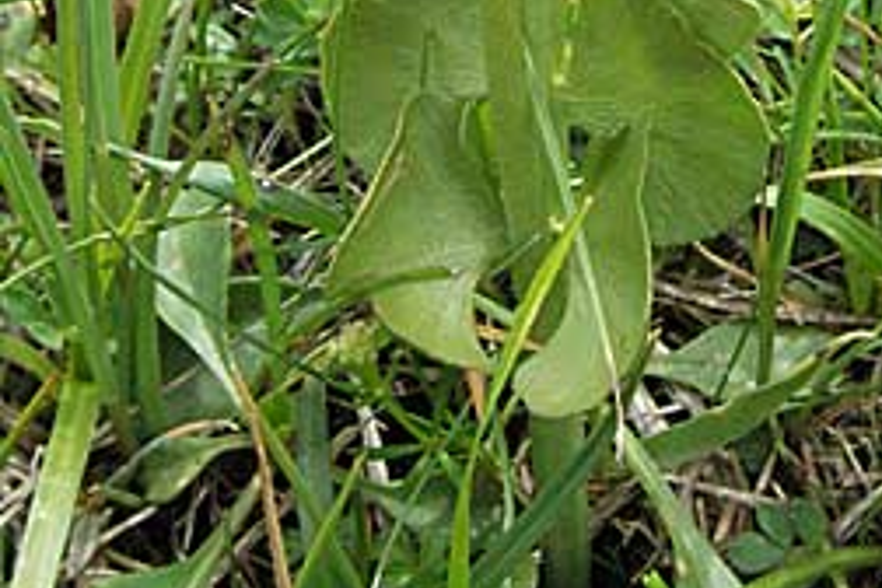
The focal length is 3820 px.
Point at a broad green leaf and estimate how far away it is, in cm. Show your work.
Position in the image: (596, 288)
Edges: (568, 414), (638, 127)
Apparent span = √((638 − 568)² + (414 − 127)²) = 295 px
Actual span ≈ 2.1 cm
Depth = focal length × actual span ÷ apparent span = 3820 × 2.1 ÷ 295 = 27.2 cm
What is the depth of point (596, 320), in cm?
26.5
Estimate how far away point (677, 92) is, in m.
0.274
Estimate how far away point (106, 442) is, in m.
0.304
